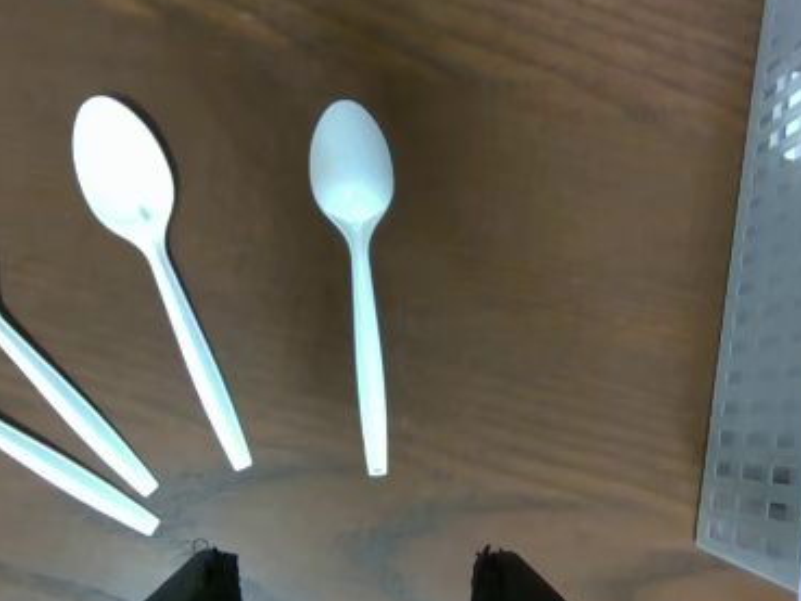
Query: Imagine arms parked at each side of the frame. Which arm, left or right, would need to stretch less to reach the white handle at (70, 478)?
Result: left
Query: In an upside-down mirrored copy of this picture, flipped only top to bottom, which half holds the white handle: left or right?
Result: left
